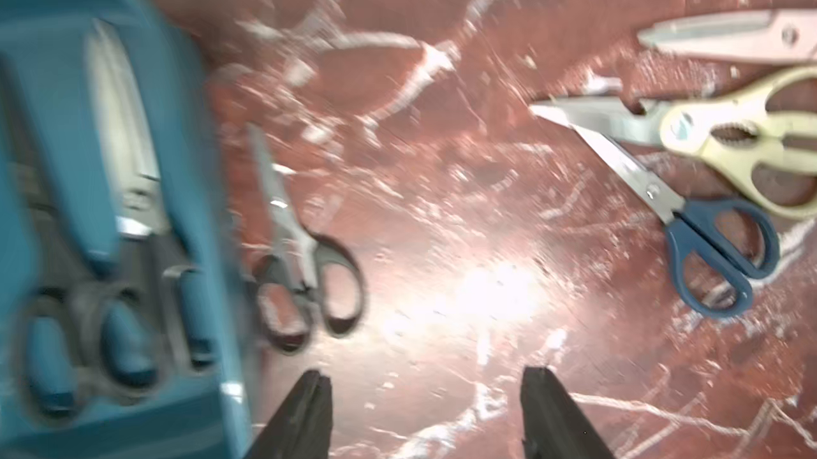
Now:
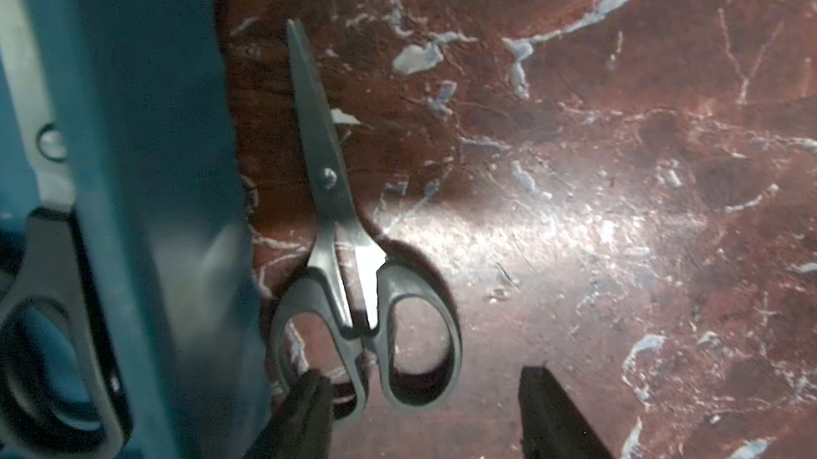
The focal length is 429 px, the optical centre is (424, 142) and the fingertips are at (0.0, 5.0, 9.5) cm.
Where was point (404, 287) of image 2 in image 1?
[328, 258]
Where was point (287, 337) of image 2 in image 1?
[262, 305]
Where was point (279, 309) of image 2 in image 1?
[260, 284]
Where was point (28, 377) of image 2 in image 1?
[108, 351]
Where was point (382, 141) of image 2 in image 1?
[306, 179]
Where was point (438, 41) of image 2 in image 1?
[326, 123]
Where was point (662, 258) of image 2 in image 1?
[467, 221]
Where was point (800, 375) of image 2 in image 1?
[567, 281]
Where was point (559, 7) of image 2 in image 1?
[382, 99]
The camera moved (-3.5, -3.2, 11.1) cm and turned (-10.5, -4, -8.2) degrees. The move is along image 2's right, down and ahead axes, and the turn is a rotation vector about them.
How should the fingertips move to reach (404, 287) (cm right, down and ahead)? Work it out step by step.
In image 1: (328, 258)
Lens distortion: small
With the camera's turn undone = (328, 258) rotated by (10.5, 4, 8.2) degrees = (352, 164)
Parallax in y = 164 - 287 = -123 px
Pixels from centre = 164 - 142 = 22 px
Depth = (focal length * move down - pixels from centre * move ahead) / parallax = (429 * (-3.2) - 22 * 11.1) / (-123) = (-1372.8 - 244.2) / (-123) = -1617 / (-123) = 13.1 cm
Right of the camera ≈ -0.6 cm
Down from the camera ≈ 4.2 cm
Offset = (right, down, depth) - fingertips = (-0.6, 4.2, 13.1) - (0.0, 5.0, 9.5) = (-0.6, -0.8, 3.6) cm
Between the fingers? no
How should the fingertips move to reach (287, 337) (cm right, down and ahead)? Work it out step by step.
In image 1: (262, 305)
Lens distortion: small
With the camera's turn undone = (262, 305) rotated by (10.5, 4, 8.2) degrees = (287, 197)
Parallax in y = 197 - 337 = -140 px
Pixels from centre = 197 - 142 = 55 px
Depth = (focal length * move down - pixels from centre * move ahead) / parallax = (429 * (-3.2) - 55 * 11.1) / (-140) = (-1372.8 - 610.5) / (-140) = -1983.3 / (-140) = 14.2 cm
Right of the camera ≈ -4.5 cm
Down from the camera ≈ 6.0 cm
Offset = (right, down, depth) - fingertips = (-4.5, 6.0, 14.2) - (0.0, 5.0, 9.5) = (-4.5, 1.0, 4.7) cm
Between the fingers? no
